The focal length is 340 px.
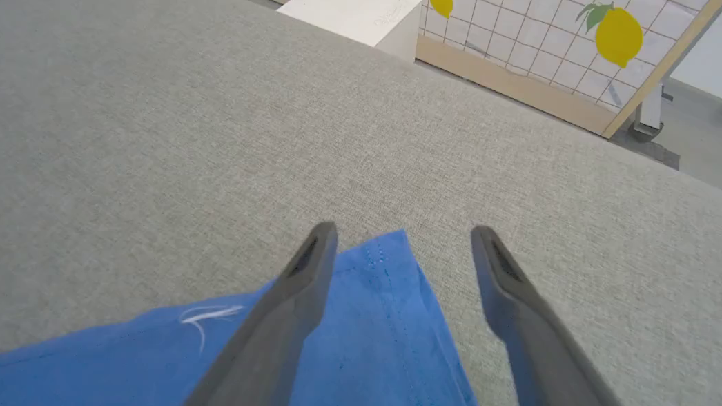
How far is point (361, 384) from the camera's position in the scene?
13.7cm

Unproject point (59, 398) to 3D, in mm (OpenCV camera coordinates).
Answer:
(-114, 74, 133)

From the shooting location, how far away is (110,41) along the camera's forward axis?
263 mm

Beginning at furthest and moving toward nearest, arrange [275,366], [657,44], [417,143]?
[657,44] > [417,143] > [275,366]

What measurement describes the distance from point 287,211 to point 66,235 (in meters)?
0.107

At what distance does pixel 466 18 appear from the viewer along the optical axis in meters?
0.670

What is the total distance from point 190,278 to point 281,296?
0.104 m

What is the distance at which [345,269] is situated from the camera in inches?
6.33

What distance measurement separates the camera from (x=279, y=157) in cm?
20.1

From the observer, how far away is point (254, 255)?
0.554 ft

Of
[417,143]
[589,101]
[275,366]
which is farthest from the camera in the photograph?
[589,101]

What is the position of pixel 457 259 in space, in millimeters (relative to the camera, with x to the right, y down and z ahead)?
(49, 29, 168)

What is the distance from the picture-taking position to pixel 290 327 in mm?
74

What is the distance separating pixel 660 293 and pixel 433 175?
13.3 centimetres

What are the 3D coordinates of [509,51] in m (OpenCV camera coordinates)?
(0.304, -0.311, 0.668)

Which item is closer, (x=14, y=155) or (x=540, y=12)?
(x=14, y=155)

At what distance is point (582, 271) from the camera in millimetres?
166

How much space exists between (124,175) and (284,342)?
0.173 m

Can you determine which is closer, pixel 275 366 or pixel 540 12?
pixel 275 366

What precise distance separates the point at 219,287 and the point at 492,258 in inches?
4.91

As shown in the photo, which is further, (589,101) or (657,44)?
(589,101)

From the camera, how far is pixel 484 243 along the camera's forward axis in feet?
0.309

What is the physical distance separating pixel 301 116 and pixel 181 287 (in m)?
0.119
